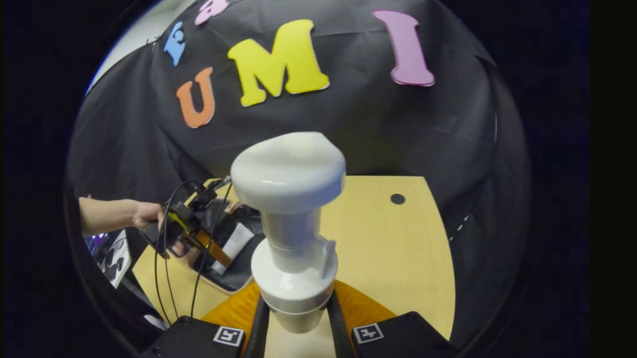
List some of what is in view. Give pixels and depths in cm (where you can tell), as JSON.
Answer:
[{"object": "tube", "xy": [235, 242]}, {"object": "white pump bottle", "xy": [292, 275], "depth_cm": 8.3}, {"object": "suitcase", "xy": [223, 278]}, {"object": "counter", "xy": [388, 257], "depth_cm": 46.5}]

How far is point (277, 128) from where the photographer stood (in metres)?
0.818

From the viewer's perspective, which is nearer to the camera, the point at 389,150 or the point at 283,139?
the point at 283,139

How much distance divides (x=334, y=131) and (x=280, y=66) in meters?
0.365

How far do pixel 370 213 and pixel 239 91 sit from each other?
0.752 m

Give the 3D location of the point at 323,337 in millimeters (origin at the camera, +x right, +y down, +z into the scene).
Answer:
(25, 372, 294)

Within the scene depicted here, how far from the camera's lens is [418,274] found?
39.8cm

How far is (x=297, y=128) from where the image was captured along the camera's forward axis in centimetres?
79.7

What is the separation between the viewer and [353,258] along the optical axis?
48.0 cm

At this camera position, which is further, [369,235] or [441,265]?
[369,235]

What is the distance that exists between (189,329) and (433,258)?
21.60 inches

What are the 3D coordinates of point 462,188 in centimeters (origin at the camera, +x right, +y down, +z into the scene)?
(67.8, 1.5, 76.8)

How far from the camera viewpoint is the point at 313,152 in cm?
7.0

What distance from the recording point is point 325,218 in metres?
0.638

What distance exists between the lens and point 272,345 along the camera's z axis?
0.279 meters

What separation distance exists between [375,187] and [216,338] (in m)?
0.736

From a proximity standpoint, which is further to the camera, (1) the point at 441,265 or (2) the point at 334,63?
(2) the point at 334,63

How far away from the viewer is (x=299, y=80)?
674mm
